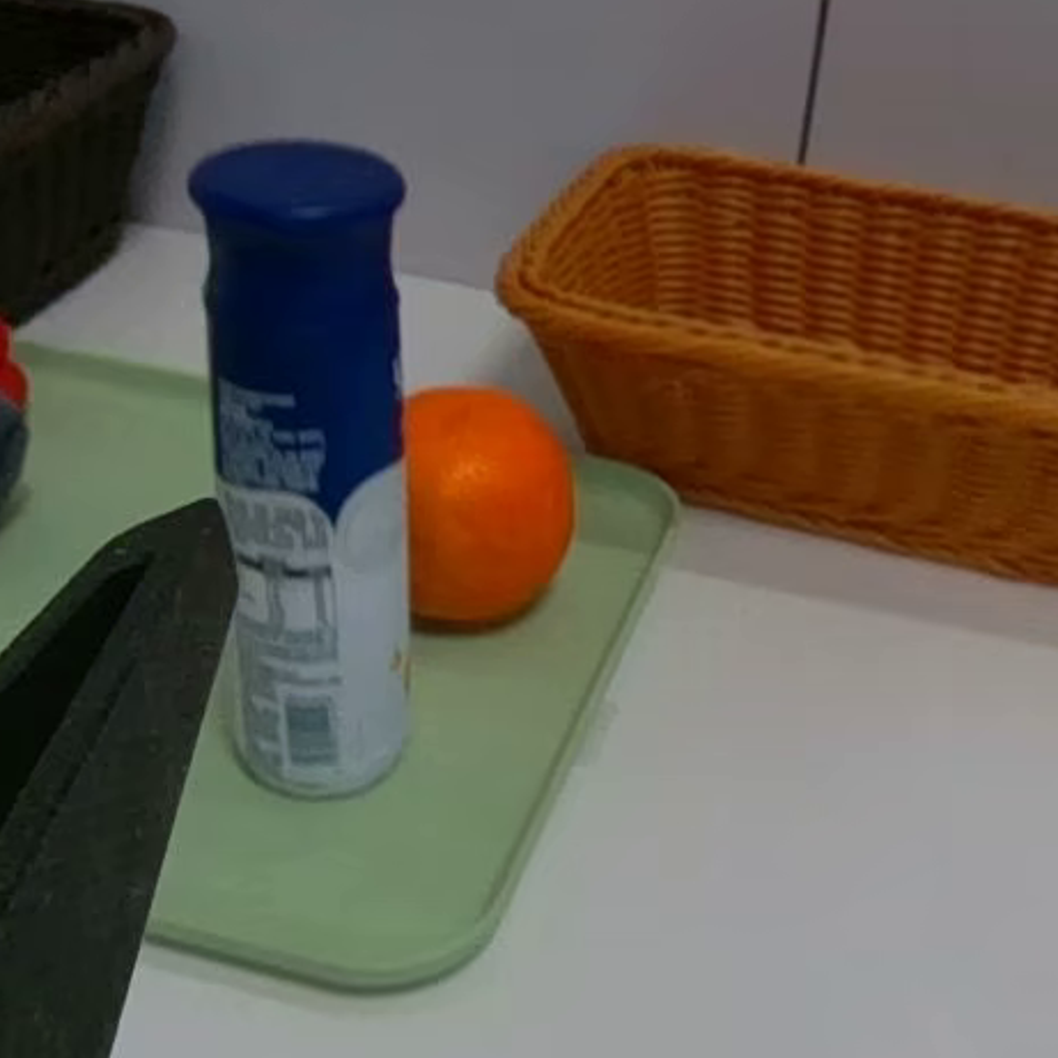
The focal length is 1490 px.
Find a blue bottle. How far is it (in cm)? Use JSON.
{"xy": [297, 196], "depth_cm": 32.7}
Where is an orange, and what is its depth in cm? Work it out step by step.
Location: (489, 489)
Edge pixels: (486, 390), (496, 624)
Apparent size = √((496 - 486)² + (624 - 390)²) = 234 px
Real size ≈ 7.5 cm
Distance from the camera = focal length × real size / apparent size = 1490 × 7.5 / 234 = 47.8 cm
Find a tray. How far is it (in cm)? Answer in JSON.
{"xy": [347, 891], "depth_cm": 40.0}
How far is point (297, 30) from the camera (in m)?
0.682
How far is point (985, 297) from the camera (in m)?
0.652
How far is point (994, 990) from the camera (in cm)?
39.6
